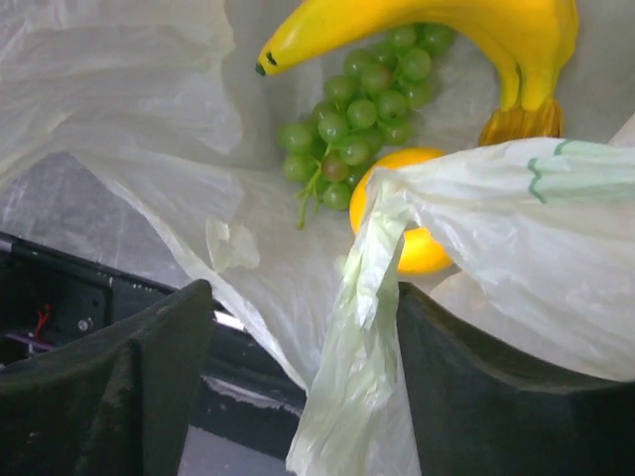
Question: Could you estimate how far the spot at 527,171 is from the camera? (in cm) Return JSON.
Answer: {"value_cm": 11.8}

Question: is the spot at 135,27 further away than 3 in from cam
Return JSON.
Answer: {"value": true}

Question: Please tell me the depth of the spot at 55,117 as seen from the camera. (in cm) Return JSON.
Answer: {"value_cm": 19.4}

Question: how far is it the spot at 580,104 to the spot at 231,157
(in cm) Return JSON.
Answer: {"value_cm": 21.5}

